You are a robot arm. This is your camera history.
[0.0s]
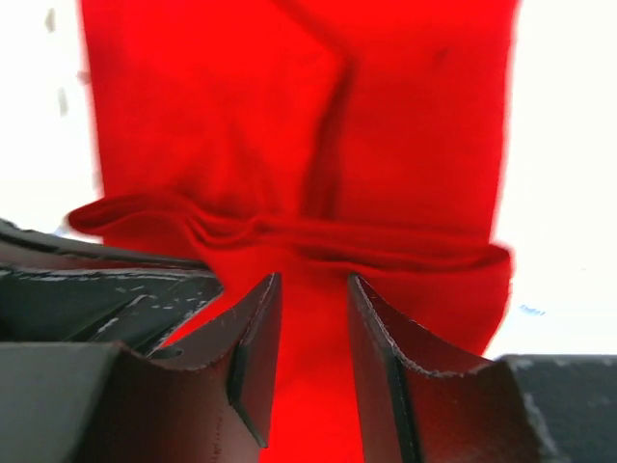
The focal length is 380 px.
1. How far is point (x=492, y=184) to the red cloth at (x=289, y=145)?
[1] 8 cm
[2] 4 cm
[1]
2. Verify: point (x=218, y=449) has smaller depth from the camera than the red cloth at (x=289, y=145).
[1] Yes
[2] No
[1]
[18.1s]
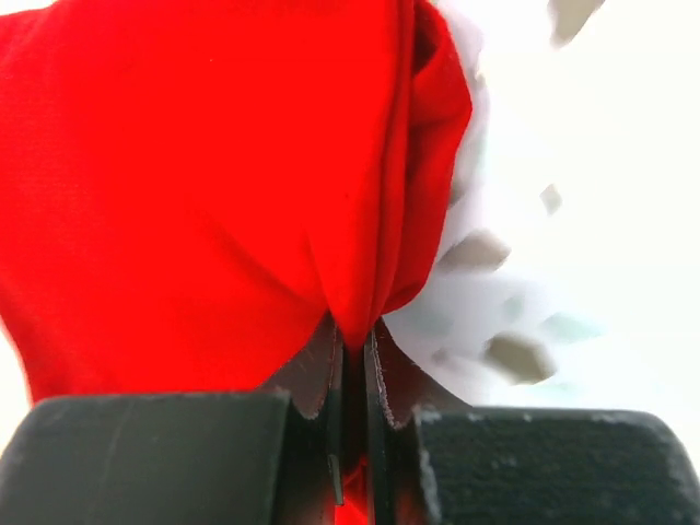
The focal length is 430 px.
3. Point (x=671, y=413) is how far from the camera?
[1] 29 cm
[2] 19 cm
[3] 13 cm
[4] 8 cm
[3]
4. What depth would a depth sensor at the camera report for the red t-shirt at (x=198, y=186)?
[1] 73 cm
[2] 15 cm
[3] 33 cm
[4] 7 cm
[2]
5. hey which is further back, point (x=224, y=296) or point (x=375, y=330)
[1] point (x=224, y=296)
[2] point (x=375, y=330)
[1]
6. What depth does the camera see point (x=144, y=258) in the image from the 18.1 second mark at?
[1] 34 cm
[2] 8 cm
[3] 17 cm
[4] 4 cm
[3]
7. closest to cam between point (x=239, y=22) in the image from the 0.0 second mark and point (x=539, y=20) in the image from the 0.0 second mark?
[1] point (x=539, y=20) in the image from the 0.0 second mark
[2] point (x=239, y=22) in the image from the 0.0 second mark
[1]
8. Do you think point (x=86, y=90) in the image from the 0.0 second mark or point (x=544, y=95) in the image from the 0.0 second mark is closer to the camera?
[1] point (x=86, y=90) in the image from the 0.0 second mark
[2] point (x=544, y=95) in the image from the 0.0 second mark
[2]
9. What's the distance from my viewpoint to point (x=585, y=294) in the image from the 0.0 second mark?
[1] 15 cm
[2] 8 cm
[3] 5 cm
[1]
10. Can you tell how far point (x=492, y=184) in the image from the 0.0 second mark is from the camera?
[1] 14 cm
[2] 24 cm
[1]
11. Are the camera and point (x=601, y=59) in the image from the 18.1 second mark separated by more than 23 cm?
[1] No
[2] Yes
[1]
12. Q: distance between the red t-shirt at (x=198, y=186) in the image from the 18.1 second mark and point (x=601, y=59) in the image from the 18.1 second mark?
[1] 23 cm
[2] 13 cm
[2]
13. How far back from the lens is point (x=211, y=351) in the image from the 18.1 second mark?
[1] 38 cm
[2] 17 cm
[2]
